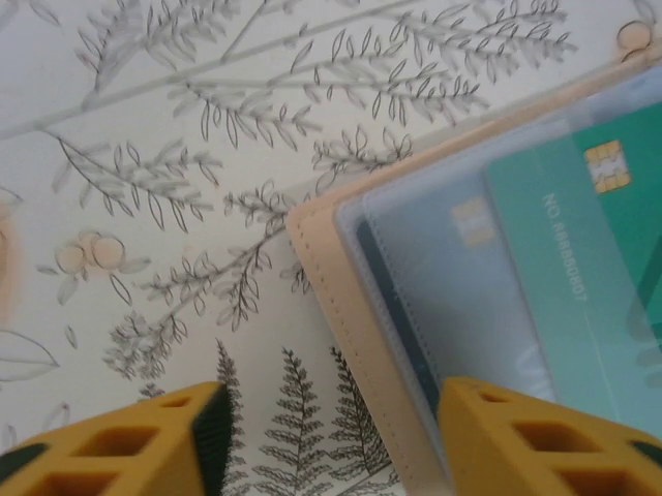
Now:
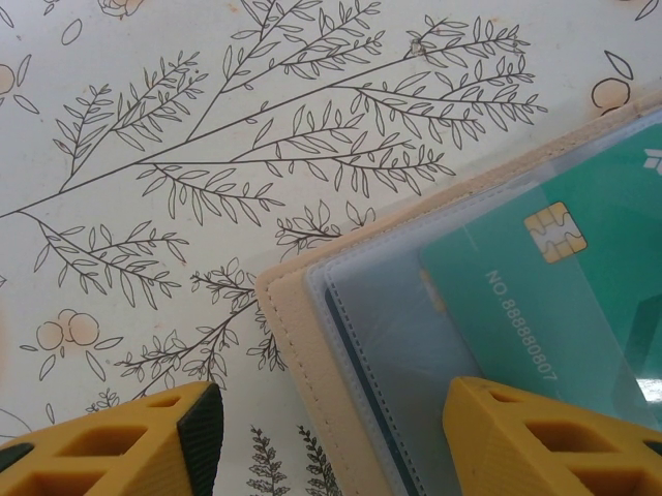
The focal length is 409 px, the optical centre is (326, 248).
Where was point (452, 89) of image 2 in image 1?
[489, 23]
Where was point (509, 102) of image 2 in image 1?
[542, 39]
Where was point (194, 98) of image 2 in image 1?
[230, 19]
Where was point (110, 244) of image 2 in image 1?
[137, 165]
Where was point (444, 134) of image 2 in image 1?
[479, 67]
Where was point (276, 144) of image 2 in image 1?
[315, 68]
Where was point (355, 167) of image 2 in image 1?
[393, 96]
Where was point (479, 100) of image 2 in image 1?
[514, 36]
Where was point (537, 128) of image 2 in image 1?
[566, 66]
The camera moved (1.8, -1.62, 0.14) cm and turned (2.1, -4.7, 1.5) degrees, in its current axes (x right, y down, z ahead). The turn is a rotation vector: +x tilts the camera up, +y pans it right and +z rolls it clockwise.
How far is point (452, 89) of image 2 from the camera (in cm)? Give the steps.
In image 1: (489, 23)
Lens distortion: small
With the camera's turn undone = (489, 23) rotated by (-2.1, 4.7, -1.5) degrees = (520, 30)
Parallax in x = 520 - 452 = 68 px
Pixels from centre = 520 - 326 = 194 px
Depth = (focal length · move right - pixels from centre · move ahead) / parallax = (409 · 1.8 - 194 · 0.14) / 68 = (736.2 - 27.16) / 68 = 709.04 / 68 = 10.4 cm
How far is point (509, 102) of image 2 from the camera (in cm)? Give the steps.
In image 1: (542, 39)
Lens distortion: small
With the camera's turn undone = (542, 39) rotated by (-2.1, 4.7, -1.5) degrees = (577, 42)
Parallax in x = 577 - 509 = 68 px
Pixels from centre = 577 - 326 = 251 px
Depth = (focal length · move right - pixels from centre · move ahead) / parallax = (409 · 1.8 - 251 · 0.14) / 68 = (736.2 - 35.14) / 68 = 701.06 / 68 = 10.3 cm
